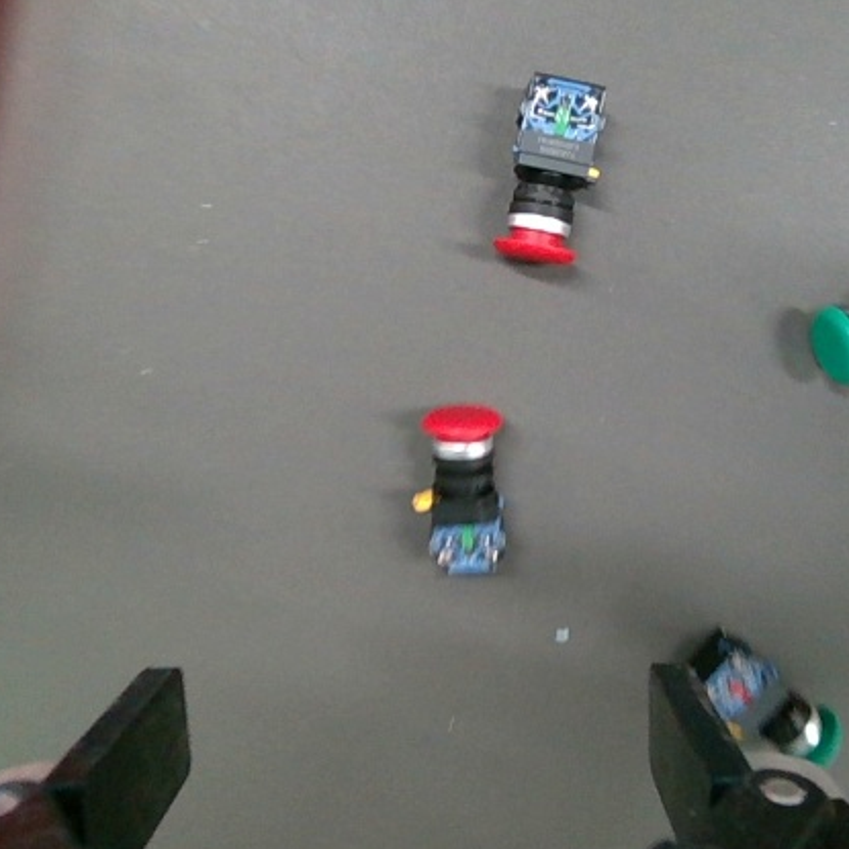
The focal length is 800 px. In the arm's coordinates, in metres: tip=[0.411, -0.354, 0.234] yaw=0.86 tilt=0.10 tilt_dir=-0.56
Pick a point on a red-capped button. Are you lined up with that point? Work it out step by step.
Red-capped button: at (453, 424)
Where the gripper would land: (442, 466)
Gap right in the image ≈ 0.006 m
Gap up in the image ≈ 0.020 m
Image right, in the arm's axes = (cos(yaw), sin(yaw)) = (cos(0.86), sin(0.86)) = (0.652, 0.758)
Image up, in the arm's axes = (-sin(yaw), cos(yaw)) = (-0.758, 0.652)
Move = gap right * image right + gap up * image up = 0.006 * (0.652, 0.758) + 0.020 * (-0.758, 0.652) = (-0.011, 0.018) m
Target = tip + move = (0.411, -0.354) + (-0.011, 0.018) = (0.400, -0.336) m
Distance to move = sqrt((-0.011)^2 + 0.018^2) = 0.021 m
Lined up (within 0.02 m)? 0.021 >= 0.02, so no
